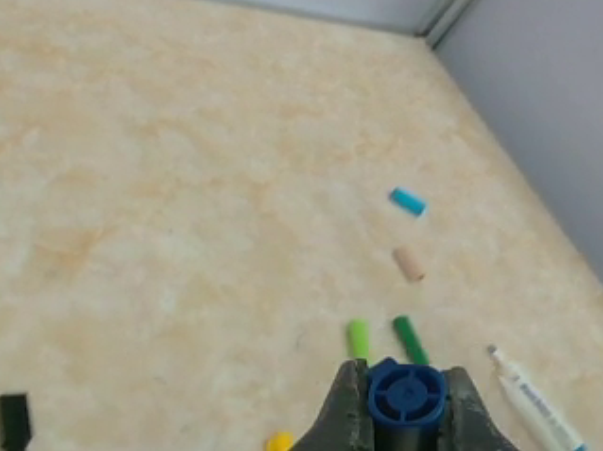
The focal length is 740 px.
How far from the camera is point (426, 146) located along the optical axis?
73.7 cm

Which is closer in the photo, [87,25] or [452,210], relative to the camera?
[87,25]

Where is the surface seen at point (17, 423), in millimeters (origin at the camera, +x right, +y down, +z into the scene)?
(-127, 90, 347)

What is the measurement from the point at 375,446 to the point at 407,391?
0.087ft

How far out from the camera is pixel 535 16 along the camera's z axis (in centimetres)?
84.8

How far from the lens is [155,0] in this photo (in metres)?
0.653

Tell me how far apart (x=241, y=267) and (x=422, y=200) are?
23.3 cm

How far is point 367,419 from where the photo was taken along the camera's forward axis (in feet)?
0.361

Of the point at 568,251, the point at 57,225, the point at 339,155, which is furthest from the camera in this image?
the point at 568,251

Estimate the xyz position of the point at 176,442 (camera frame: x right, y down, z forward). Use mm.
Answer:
(-65, 114, 391)

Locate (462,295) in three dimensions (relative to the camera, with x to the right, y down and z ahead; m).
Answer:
(0.135, 0.058, 0.608)

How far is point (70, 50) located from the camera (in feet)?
1.824

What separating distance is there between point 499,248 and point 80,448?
1.463 feet

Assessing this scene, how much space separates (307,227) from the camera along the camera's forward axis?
1.842ft

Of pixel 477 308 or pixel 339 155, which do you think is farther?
pixel 339 155

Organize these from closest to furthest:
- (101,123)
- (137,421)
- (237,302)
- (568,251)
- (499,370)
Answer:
1. (137,421)
2. (237,302)
3. (101,123)
4. (499,370)
5. (568,251)

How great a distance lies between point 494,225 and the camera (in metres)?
0.711

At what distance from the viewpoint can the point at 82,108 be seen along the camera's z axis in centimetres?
52.2

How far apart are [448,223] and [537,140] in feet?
0.823

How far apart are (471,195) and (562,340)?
171mm

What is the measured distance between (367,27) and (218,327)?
55.0cm

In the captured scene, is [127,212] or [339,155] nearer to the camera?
[127,212]

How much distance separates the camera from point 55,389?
1.243 feet
